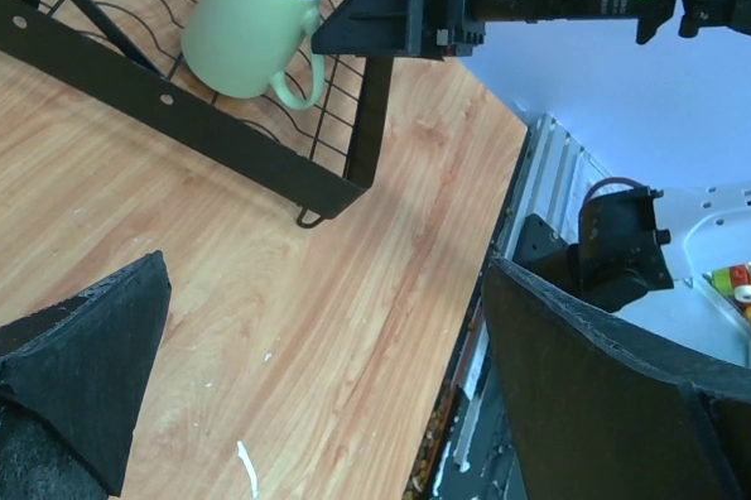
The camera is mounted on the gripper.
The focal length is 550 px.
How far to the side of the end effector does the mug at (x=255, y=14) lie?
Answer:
Left: 5.1 cm.
